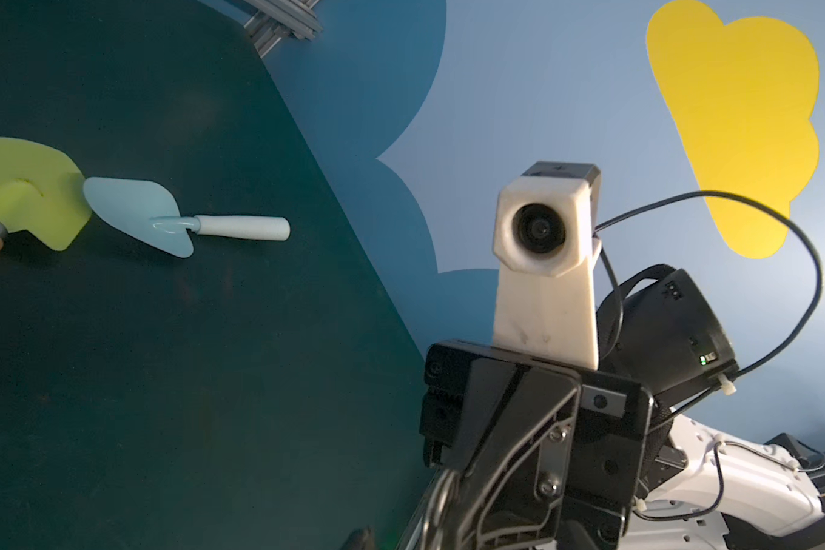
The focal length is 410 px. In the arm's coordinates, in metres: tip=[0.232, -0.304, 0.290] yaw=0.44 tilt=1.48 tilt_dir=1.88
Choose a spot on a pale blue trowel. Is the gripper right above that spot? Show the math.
Pale blue trowel: pixel (132, 205)
Where the gripper would land: below the picture
Error right in the picture ≈ -0.124 m
Error up in the picture ≈ 0.284 m
Picture right, in the arm's axes = (cos(yaw), sin(yaw)) = (cos(0.44), sin(0.44)) = (0.905, 0.426)
Picture up, in the arm's axes = (-sin(yaw), cos(yaw)) = (-0.426, 0.905)
Move = error right * picture right + error up * picture up = -0.124 * (0.905, 0.426) + 0.284 * (-0.426, 0.905) = (-0.233, 0.204) m
Goal = tip + move = (0.232, -0.304) + (-0.233, 0.204) = (-0.001, -0.100) m
Length of the move = sqrt((-0.233)^2 + 0.204^2) = 0.310 m
Lined up (within 0.02 m)? 0.310 >= 0.02, so no
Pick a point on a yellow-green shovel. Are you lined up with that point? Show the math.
Yellow-green shovel: pixel (19, 180)
Where the gripper would land: below the picture
Error right in the picture ≈ -0.171 m
Error up in the picture ≈ 0.234 m
Picture right, in the arm's axes = (cos(yaw), sin(yaw)) = (cos(0.44), sin(0.44)) = (0.905, 0.426)
Picture up, in the arm's axes = (-sin(yaw), cos(yaw)) = (-0.426, 0.905)
Move = error right * picture right + error up * picture up = -0.171 * (0.905, 0.426) + 0.234 * (-0.426, 0.905) = (-0.254, 0.139) m
Goal = tip + move = (0.232, -0.304) + (-0.254, 0.139) = (-0.022, -0.165) m
Length of the move = sqrt((-0.254)^2 + 0.139^2) = 0.290 m
Lined up (within 0.02 m)? 0.290 >= 0.02, so no
